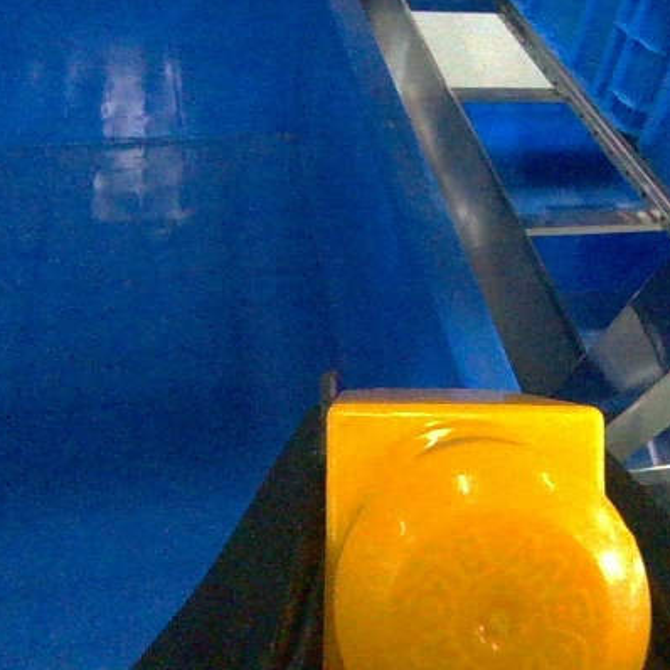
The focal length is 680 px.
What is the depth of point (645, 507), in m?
0.076
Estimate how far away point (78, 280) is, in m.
0.439
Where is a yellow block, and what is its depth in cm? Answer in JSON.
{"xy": [467, 526], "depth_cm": 6.1}
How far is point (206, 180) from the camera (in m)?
0.512
